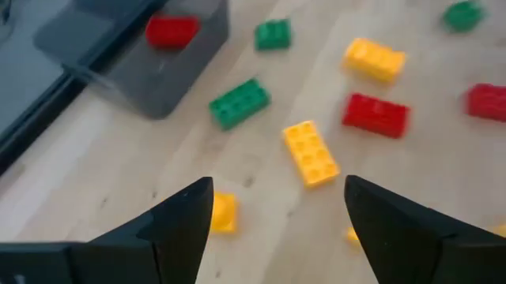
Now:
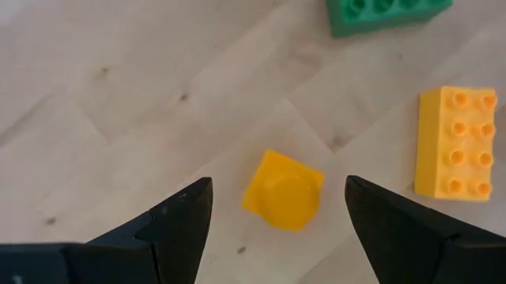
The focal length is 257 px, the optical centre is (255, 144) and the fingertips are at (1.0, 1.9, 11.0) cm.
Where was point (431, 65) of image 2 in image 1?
[281, 123]
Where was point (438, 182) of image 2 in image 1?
[306, 175]
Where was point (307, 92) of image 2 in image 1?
[221, 164]
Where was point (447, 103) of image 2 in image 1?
[289, 135]
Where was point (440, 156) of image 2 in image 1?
[300, 162]
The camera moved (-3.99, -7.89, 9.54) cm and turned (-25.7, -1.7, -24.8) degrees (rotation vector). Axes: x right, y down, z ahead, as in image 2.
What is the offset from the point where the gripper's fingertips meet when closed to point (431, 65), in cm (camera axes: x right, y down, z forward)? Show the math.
Match in image 1: (281, 123)
Lens distortion: small
Without the rotation = (281, 123) rotated by (25.7, 1.7, 24.8) degrees = (327, 15)
Disparity in x = 327 - 431 = -104 px
Pixels from centre = 327 - 255 = 72 px
Depth = (focal length × move right - pixels from centre × move ahead) / disparity = (257 × (-3.99) - 72 × 9.54) / (-104) = (-1025.43 - 686.88) / (-104) = -1712.31 / (-104) = 16.5 cm
Right of the camera ≈ 11.5 cm
Down from the camera ≈ -5.1 cm
Offset = (right, down, depth) - fingertips = (11.5, -5.1, 16.5) - (1.0, 1.9, 11.0) = (10.5, -7.0, 5.5) cm
Would closing now pinch that exact spot? no
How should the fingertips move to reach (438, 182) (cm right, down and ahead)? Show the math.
Match in image 1: (306, 175)
Lens distortion: small
Without the rotation = (306, 175) rotated by (25.7, 1.7, 24.8) degrees = (323, 82)
Disparity in x = 323 - 438 = -115 px
Pixels from centre = 323 - 255 = 68 px
Depth = (focal length × move right - pixels from centre × move ahead) / disparity = (257 × (-3.99) - 68 × 9.54) / (-115) = (-1025.43 - 648.72) / (-115) = -1674.15 / (-115) = 14.6 cm
Right of the camera ≈ 10.6 cm
Down from the camera ≈ 2.2 cm
Offset = (right, down, depth) - fingertips = (10.6, 2.2, 14.6) - (1.0, 1.9, 11.0) = (9.6, 0.3, 3.6) cm
Would closing now pinch that exact spot? no
